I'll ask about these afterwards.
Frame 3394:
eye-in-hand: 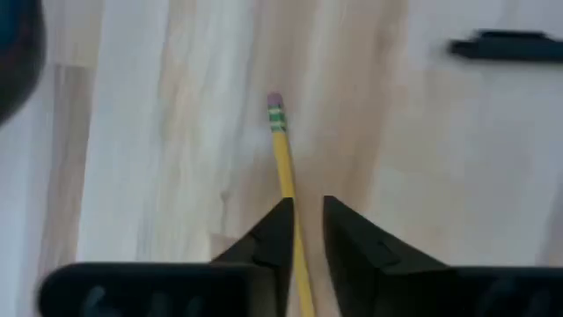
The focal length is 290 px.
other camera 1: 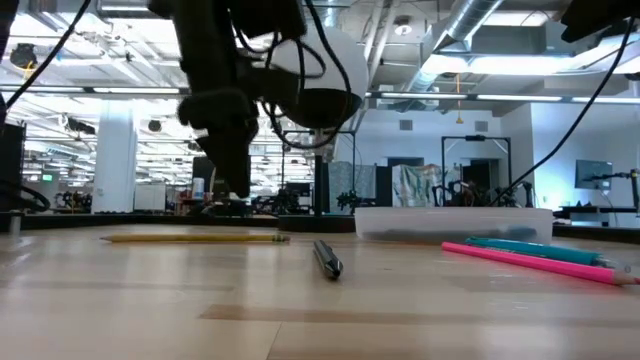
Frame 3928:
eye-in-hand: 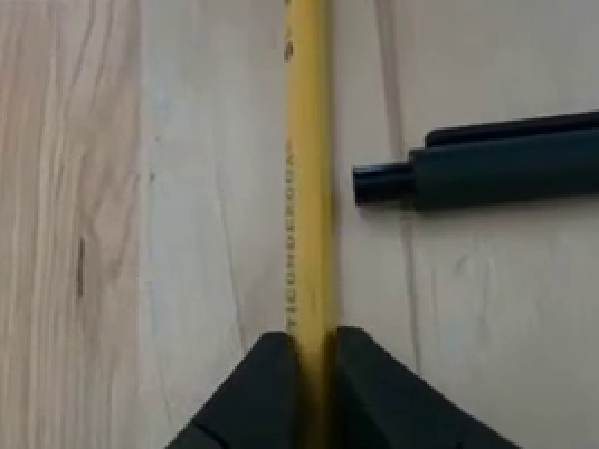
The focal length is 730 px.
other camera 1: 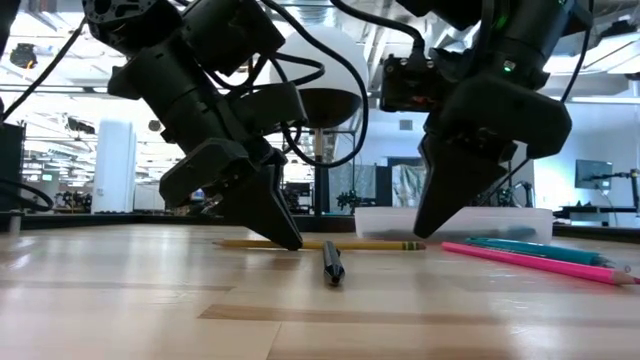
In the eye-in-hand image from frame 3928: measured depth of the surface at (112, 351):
0.094 metres
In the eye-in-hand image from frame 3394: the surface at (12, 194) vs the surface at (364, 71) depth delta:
0.047 metres
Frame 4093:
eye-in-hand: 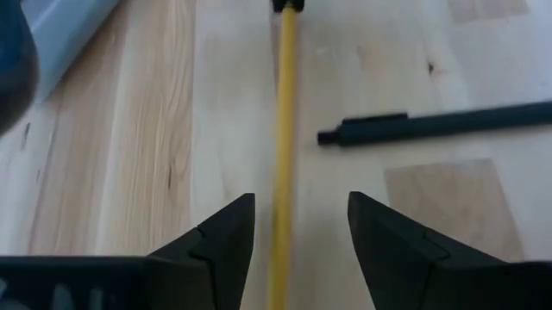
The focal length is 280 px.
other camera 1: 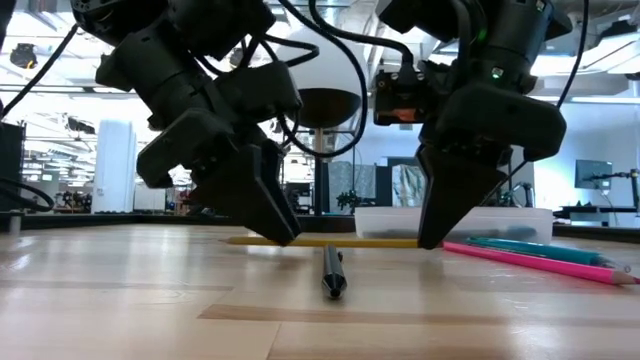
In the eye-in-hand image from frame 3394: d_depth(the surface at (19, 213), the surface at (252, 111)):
0.035 metres
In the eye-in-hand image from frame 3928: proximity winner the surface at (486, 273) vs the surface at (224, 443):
The surface at (224, 443)
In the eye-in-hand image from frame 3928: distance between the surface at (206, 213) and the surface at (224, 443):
0.037 metres
